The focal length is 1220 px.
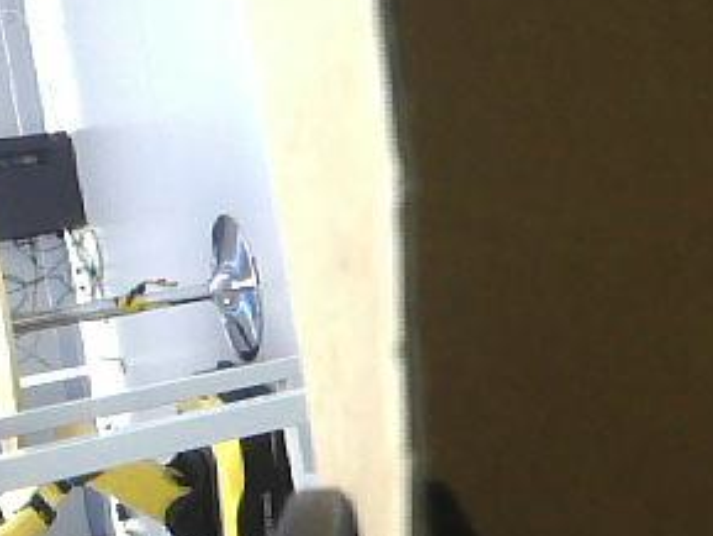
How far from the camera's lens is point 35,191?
5.36 metres

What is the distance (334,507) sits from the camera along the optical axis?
111 mm

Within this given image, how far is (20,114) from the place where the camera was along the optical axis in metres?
5.54

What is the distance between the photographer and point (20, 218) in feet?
17.42
